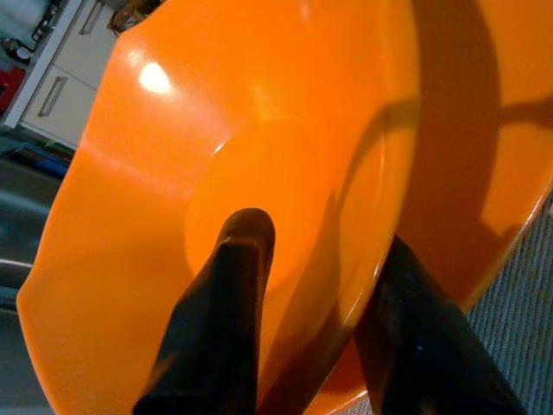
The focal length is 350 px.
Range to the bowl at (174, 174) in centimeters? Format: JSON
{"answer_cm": 21.4}
